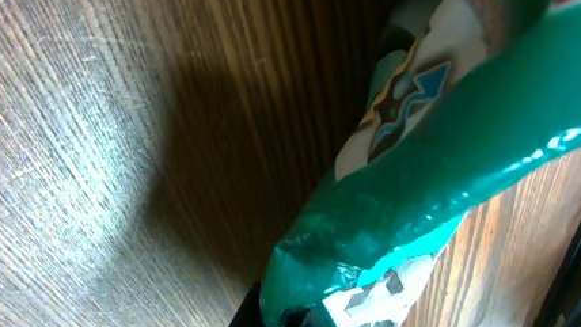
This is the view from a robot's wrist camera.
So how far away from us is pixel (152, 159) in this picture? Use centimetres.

15.2 centimetres or so.

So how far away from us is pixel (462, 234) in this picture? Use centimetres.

28.6 centimetres or so.

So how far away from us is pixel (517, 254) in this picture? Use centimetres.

34.8 centimetres or so.

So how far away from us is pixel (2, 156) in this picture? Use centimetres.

12.9 centimetres or so.

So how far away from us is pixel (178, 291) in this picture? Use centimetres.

20.3 centimetres or so.

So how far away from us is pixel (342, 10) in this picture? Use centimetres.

14.5 centimetres or so.

